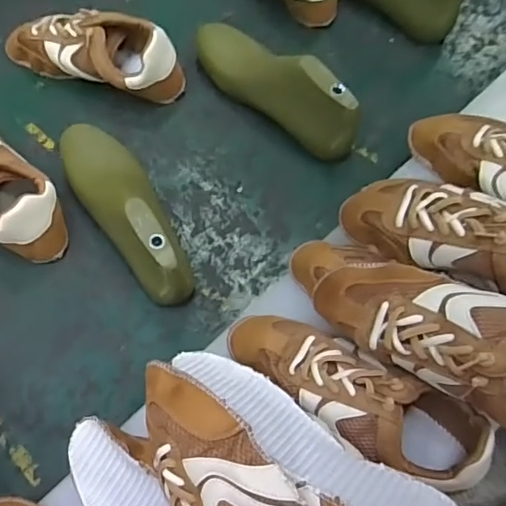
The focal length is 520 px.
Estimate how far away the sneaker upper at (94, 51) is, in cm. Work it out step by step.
Edge pixels: (8, 35), (184, 77)
Real size: about 22.6 cm
Apparent size = sqrt((184 - 8)^2 + (77 - 35)^2) = 181 px
Depth = focal length * real size / apparent size = 520 * 22.6 / 181 = 64.9 cm
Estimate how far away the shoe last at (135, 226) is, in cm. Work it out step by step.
Edge pixels: (69, 125), (191, 296)
Real size: about 22.8 cm
Apparent size = sqrt((191 - 69)^2 + (296 - 125)^2) = 210 px
Depth = focal length * real size / apparent size = 520 * 22.8 / 210 = 56.5 cm
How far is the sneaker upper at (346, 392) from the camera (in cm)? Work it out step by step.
Edge pixels: (229, 332), (489, 468)
Real size: about 25.5 cm
Apparent size = sqrt((489 - 229)^2 + (468 - 332)^2) = 293 px
Depth = focal length * real size / apparent size = 520 * 25.5 / 293 = 45.3 cm
